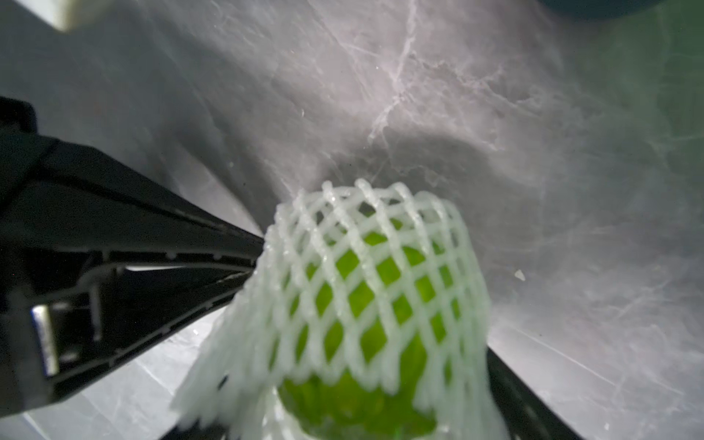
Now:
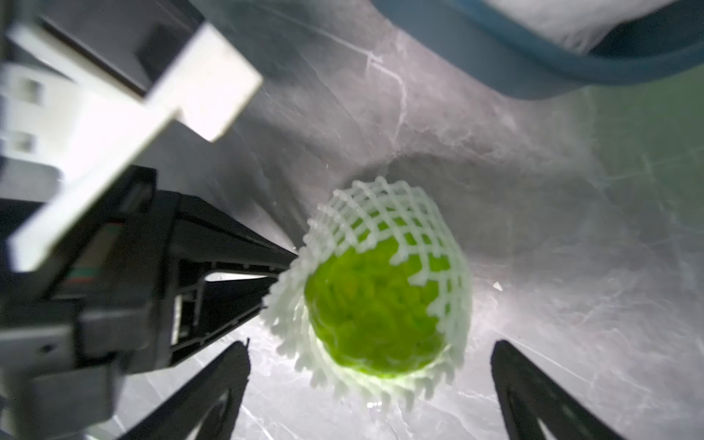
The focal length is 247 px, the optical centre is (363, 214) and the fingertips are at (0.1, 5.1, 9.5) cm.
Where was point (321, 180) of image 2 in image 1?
[295, 133]
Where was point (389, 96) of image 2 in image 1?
[391, 12]
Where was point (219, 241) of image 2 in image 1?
[117, 217]
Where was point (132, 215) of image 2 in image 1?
out of view
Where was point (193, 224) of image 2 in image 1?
[67, 189]
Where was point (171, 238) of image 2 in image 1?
[4, 212]
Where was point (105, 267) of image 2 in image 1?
out of view
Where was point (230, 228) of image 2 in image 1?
[147, 197]
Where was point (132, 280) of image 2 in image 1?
out of view
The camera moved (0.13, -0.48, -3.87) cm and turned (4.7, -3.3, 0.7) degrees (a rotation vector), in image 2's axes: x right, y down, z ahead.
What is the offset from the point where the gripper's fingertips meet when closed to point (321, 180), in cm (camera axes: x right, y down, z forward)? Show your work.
In image 1: (295, 133)
Lens distortion: small
Without the rotation = (295, 133) rotated by (-4.7, 3.3, -0.7) degrees = (311, 157)
Parallax in y = 157 - 180 = -23 px
Pixels from centre = 157 - 214 = -57 px
Depth = (focal length * move down - pixels from centre * move ahead) / parallax = (247 * (-0.48) - (-57) * (-3.87)) / (-23) = (-118.56 - 220.59) / (-23) = -339.15 / (-23) = 14.7 cm
Right of the camera = (x - centre x) * depth / focal length = (321 - 363) * 14.7 / 247 = -2.5 cm
Down from the camera = (y - centre y) * depth / focal length = (180 - 214) * 14.7 / 247 = -2.0 cm
Offset = (right, down, depth) - fingertips = (-2.5, -2.0, 14.7) - (0.1, 5.1, 9.5) = (-2.6, -7.1, 5.2) cm
Is that point where the fingertips would close? no
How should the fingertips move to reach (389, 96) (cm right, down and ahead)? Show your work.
In image 1: (391, 12)
Lens distortion: small
Without the rotation = (391, 12) rotated by (-4.7, 3.3, -0.7) degrees = (401, 42)
Parallax in y = 42 - 96 = -54 px
Pixels from centre = 42 - 214 = -172 px
Depth = (focal length * move down - pixels from centre * move ahead) / parallax = (247 * (-0.48) - (-172) * (-3.87)) / (-54) = (-118.56 - 665.64) / (-54) = -784.2 / (-54) = 14.5 cm
Right of the camera ≈ 1.5 cm
Down from the camera ≈ -6.5 cm
Offset = (right, down, depth) - fingertips = (1.5, -6.5, 14.5) - (0.1, 5.1, 9.5) = (1.4, -11.6, 5.0) cm
Is that point where the fingertips would close? no
